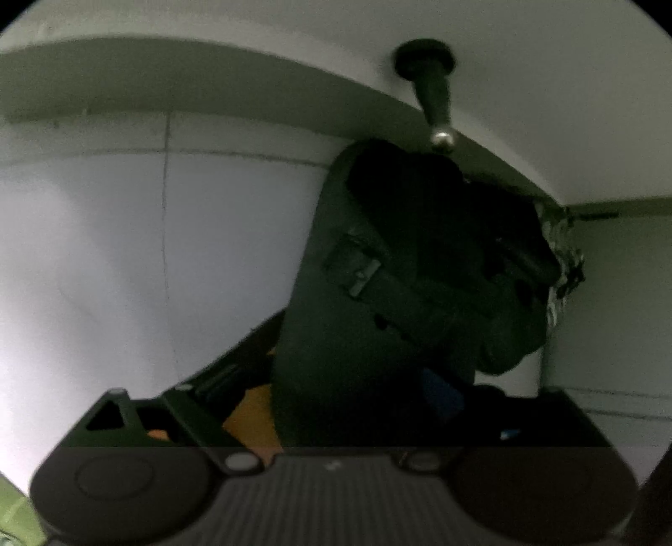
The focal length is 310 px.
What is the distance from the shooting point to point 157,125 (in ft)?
0.48

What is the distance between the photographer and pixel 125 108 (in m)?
0.13

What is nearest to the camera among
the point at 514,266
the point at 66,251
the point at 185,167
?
the point at 66,251

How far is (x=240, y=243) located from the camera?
190mm

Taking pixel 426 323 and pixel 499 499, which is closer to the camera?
pixel 499 499

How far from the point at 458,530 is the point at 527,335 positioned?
38.8 cm

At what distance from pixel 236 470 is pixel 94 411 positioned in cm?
5.6

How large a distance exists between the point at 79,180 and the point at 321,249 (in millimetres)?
158

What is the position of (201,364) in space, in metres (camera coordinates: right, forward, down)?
(-0.078, 0.177, 0.043)

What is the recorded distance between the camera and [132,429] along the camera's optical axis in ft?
0.21

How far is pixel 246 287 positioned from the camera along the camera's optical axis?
194mm

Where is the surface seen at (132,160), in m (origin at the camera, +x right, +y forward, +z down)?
(-0.112, 0.140, -0.077)

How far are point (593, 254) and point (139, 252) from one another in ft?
2.72

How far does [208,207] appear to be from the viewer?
17.5cm

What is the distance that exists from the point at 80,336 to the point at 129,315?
0.108 feet

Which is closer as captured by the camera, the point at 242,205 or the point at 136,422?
the point at 136,422

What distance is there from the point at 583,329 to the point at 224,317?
2.600ft

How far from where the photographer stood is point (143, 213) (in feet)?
0.49

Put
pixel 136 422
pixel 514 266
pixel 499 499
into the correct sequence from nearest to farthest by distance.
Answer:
pixel 499 499
pixel 136 422
pixel 514 266

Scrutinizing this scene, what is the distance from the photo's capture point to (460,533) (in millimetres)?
35

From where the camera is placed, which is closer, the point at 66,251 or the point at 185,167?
the point at 66,251

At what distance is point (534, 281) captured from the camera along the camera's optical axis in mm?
326

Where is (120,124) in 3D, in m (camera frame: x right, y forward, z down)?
(-0.123, 0.132, -0.100)
